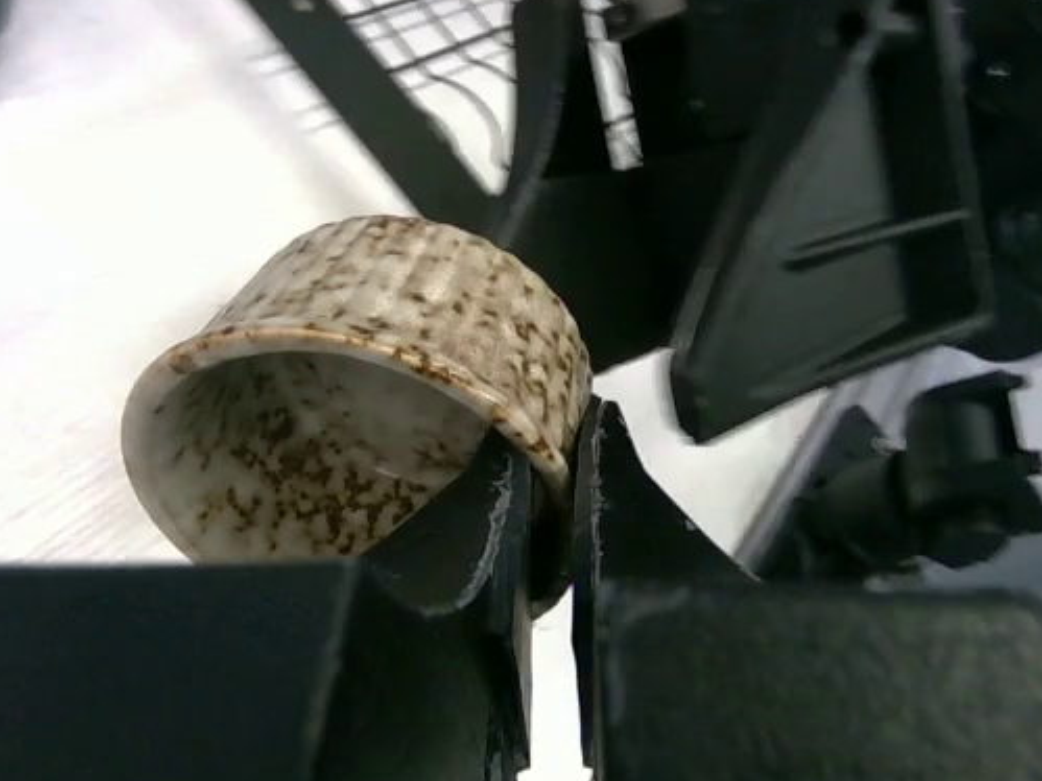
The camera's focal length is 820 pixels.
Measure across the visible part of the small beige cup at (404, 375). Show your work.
Physical size ≈ 7.3 cm
Edges: (121, 439), (577, 336)
Size in the image = √((577 - 121)² + (439 - 336)²) = 467 px
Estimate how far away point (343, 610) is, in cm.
3.5
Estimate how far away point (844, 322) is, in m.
0.15
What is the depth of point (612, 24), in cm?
21.9
